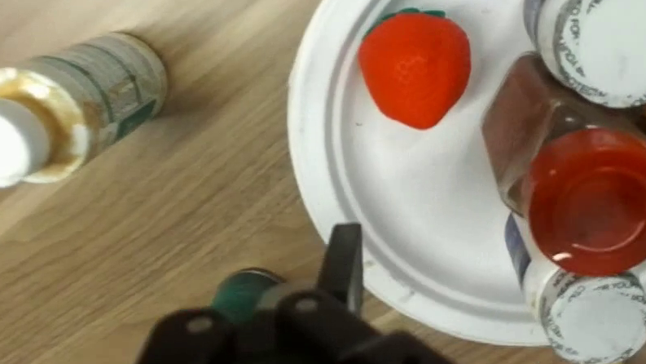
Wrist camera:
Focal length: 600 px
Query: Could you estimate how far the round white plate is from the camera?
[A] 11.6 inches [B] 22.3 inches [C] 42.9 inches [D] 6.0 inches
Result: A
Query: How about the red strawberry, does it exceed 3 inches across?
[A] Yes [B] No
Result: B
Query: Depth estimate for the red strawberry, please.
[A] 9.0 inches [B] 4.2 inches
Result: A
